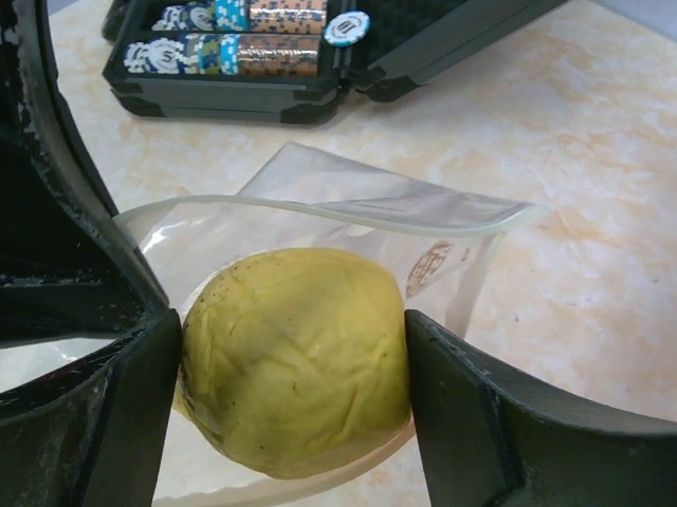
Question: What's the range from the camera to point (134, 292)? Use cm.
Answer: 12.4 centimetres

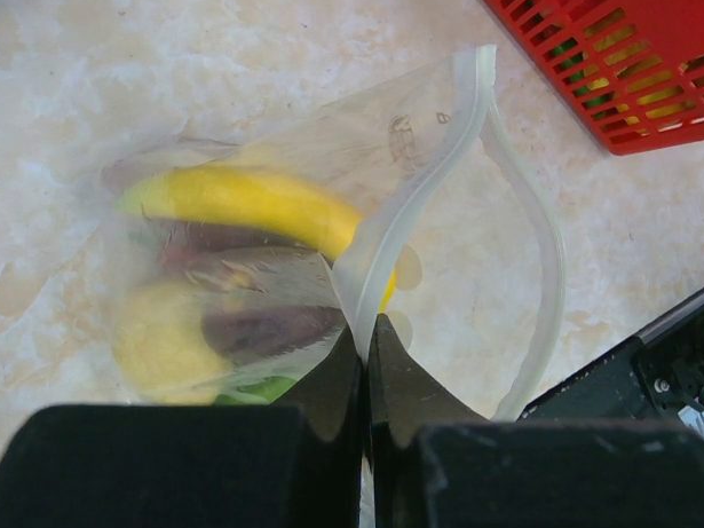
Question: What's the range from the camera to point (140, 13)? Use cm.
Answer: 35.1 centimetres

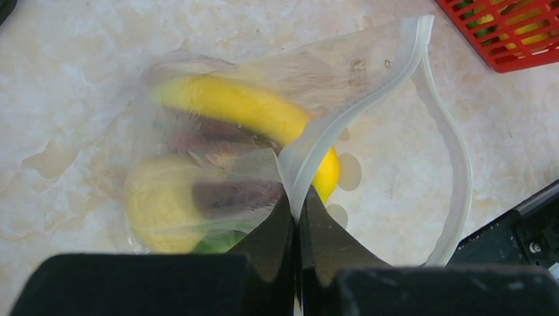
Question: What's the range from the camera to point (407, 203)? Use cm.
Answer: 41.9 centimetres

